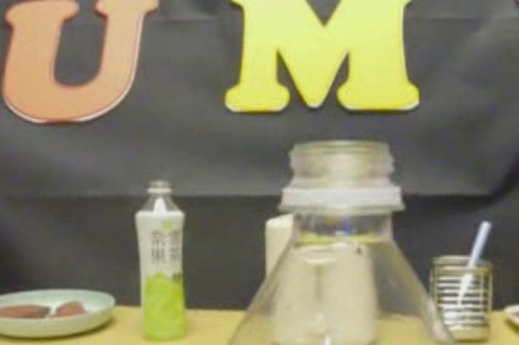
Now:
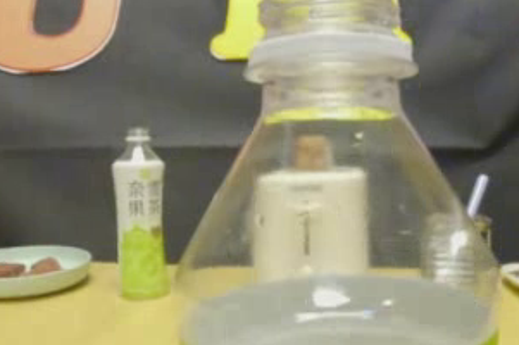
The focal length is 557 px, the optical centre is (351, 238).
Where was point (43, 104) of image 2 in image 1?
[66, 153]
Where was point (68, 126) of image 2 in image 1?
[89, 175]
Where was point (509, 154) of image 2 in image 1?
[513, 200]
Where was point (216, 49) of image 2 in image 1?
[230, 101]
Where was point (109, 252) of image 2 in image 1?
[132, 297]
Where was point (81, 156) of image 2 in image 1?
[104, 203]
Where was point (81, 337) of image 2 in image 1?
out of view
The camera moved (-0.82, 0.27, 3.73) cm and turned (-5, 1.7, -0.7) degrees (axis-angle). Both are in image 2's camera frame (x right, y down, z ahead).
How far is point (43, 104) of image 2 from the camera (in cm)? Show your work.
In image 1: (66, 153)
Lens distortion: too large to triangulate
Estimated depth ~ 82.6 cm
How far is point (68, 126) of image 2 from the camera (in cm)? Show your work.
In image 1: (89, 175)
Lens distortion: too large to triangulate
Estimated depth ~ 83.4 cm
